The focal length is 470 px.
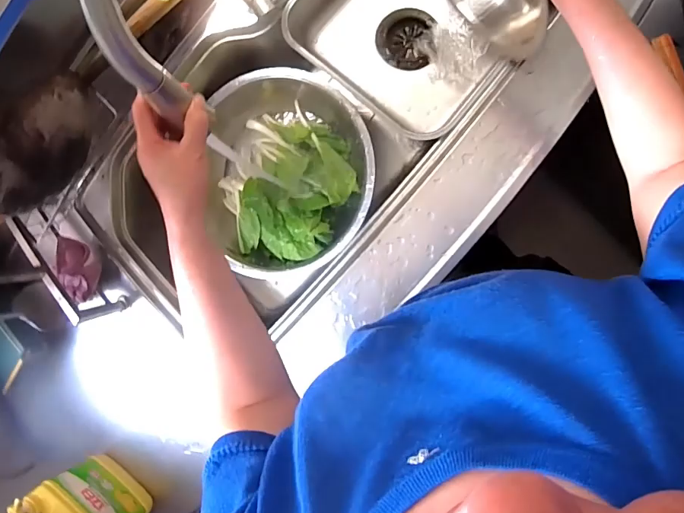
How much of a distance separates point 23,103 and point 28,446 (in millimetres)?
617

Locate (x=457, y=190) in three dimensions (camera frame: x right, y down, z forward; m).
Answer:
(0.149, -0.082, 0.584)

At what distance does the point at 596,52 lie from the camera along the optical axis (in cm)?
32.5

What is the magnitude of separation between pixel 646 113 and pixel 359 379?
0.310 m

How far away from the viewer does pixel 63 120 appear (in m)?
0.467

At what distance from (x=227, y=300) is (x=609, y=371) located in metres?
0.325

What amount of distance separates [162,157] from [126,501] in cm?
59.6

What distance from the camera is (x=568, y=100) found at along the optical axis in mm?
553

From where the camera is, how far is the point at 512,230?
1.160 m

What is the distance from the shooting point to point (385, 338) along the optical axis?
37.7cm

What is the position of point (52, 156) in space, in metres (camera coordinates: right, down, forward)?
(-0.346, -0.106, 0.473)

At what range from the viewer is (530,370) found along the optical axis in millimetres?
253

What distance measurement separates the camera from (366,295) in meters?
0.617

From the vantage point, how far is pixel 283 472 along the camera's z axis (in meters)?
0.295

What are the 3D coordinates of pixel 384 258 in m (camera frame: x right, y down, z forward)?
(0.054, 0.003, 0.608)

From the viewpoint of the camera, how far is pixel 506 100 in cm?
56.8
